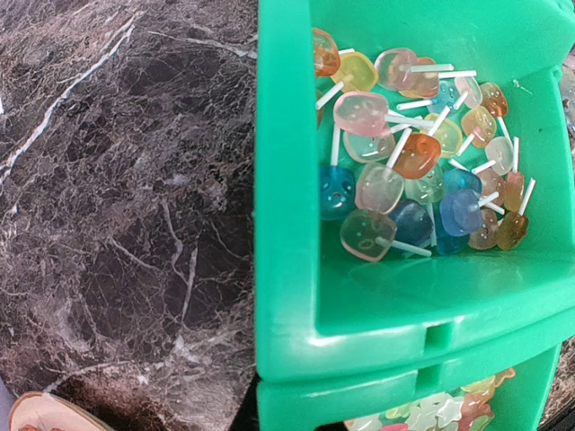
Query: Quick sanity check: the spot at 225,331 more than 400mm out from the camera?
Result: No.
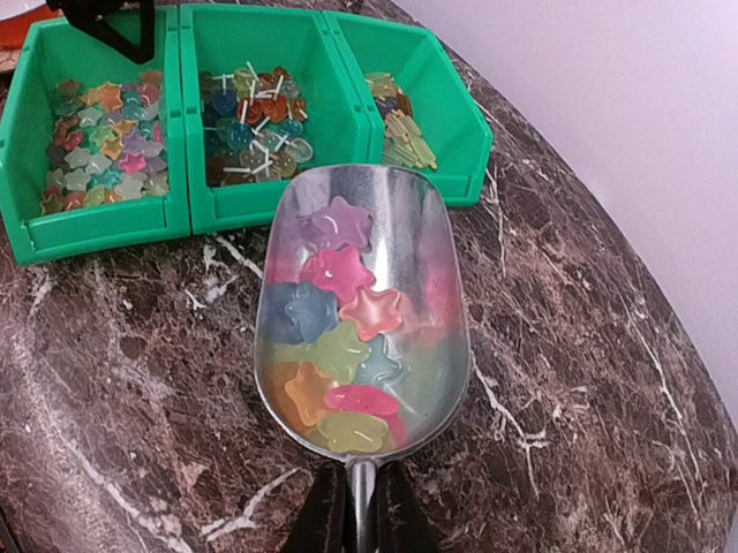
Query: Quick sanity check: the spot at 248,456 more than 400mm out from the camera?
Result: No.
